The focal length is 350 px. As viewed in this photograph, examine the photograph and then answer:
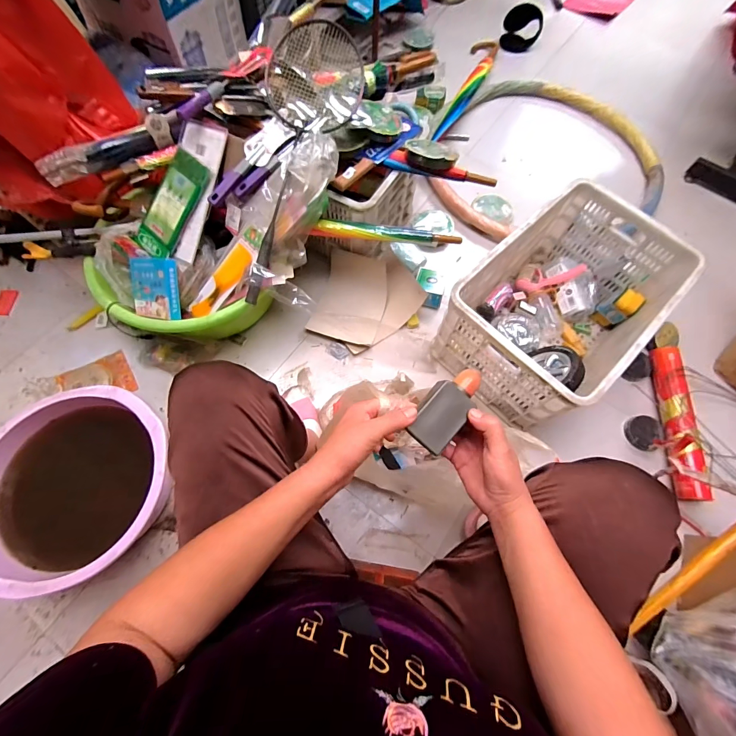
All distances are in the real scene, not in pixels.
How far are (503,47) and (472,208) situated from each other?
958 millimetres

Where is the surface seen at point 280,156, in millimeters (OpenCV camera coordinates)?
(-190, -459, 762)

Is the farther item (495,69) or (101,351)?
(495,69)

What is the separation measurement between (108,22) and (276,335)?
103.6 cm

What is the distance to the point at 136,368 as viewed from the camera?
952 millimetres

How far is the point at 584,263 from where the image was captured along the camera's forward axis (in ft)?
3.334

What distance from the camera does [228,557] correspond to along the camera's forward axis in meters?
0.317

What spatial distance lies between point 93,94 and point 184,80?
240 mm

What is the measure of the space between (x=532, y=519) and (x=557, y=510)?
5.3 cm

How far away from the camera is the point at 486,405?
3.088 feet

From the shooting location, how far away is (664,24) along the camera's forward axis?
4.986 ft

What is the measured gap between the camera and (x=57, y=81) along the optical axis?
0.772 metres

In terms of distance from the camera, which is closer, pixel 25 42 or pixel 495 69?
pixel 25 42

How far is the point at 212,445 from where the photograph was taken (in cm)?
42.8

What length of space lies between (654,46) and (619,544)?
2.204 metres

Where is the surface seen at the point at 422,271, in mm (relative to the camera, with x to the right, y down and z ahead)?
(159, -280, 1022)

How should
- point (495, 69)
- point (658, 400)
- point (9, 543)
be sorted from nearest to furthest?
1. point (9, 543)
2. point (658, 400)
3. point (495, 69)

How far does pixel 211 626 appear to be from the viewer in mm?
311

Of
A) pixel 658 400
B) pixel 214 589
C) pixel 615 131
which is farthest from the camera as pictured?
pixel 615 131

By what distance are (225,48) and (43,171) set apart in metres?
0.732

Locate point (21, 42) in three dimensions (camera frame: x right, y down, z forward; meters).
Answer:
(-0.687, -0.644, 0.694)

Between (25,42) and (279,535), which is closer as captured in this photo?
(279,535)

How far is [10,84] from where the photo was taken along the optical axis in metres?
0.711
